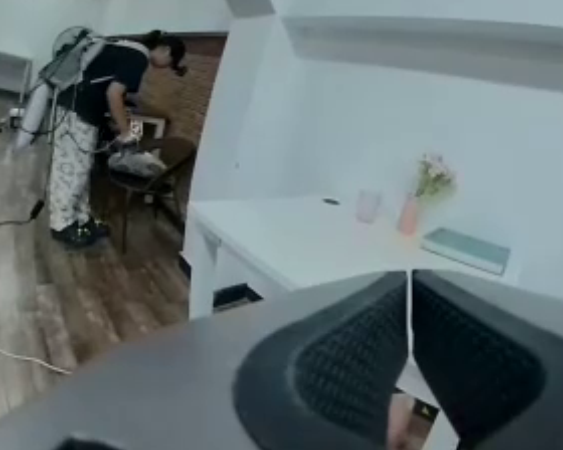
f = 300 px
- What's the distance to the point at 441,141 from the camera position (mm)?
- 900 millimeters
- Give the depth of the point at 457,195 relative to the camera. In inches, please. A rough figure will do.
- 35 inches
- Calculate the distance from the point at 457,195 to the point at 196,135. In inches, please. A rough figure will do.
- 72 inches
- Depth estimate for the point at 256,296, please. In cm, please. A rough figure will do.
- 176 centimeters
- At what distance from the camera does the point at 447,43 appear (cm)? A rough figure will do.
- 81 centimeters
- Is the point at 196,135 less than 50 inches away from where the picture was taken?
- no
